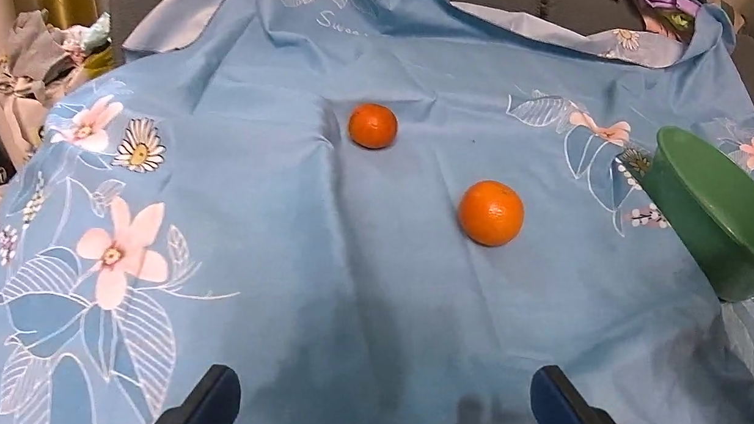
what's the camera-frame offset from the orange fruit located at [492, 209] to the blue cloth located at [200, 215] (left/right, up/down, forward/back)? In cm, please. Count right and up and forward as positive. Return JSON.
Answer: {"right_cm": -20.2, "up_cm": -0.2, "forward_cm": 0.0}
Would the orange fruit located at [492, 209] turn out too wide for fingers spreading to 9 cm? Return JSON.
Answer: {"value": false}
